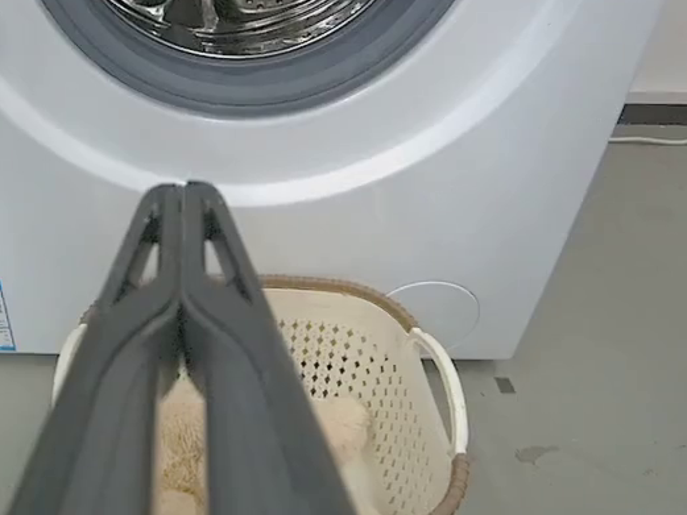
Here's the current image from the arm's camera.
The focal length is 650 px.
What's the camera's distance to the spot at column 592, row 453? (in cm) 72.4 centimetres
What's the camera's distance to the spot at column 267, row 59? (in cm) 51.5 centimetres
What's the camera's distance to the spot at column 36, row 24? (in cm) 43.5 centimetres
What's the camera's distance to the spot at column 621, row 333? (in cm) 85.7 centimetres
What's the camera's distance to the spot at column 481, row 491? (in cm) 66.8 centimetres
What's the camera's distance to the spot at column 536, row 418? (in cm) 74.5 centimetres
